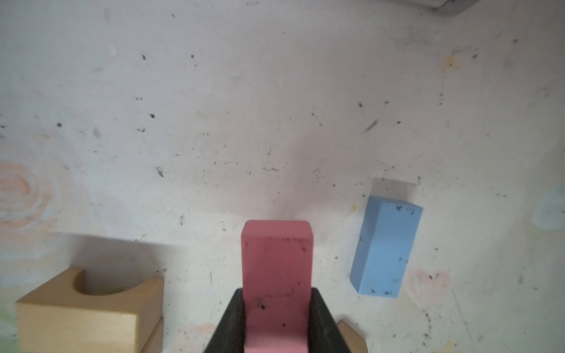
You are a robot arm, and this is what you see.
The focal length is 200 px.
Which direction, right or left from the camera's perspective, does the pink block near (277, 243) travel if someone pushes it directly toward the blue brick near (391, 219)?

right

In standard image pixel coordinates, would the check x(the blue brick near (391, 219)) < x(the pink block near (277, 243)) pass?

no

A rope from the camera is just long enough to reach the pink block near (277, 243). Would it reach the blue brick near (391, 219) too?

no

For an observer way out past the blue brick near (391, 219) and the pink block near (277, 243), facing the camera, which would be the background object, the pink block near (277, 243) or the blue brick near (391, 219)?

the pink block

